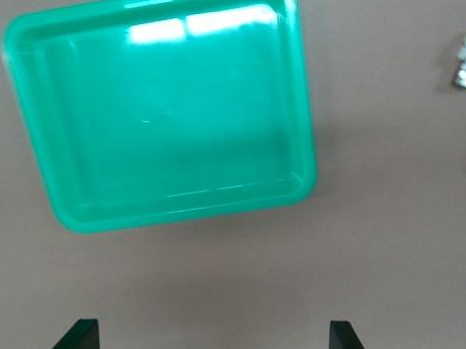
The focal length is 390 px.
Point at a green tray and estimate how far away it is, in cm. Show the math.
Location: (163, 99)
Opposite edges: (29, 128), (306, 84)
Span in the image = sqrt((306 - 29)^2 + (128 - 84)^2) = 280 px
True span ≈ 32.7 cm
Distance from the camera = focal length * true span / span in the image = 390 * 32.7 / 280 = 45.5 cm
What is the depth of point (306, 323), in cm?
56.8
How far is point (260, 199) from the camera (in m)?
0.483
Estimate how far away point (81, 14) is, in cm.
42.8
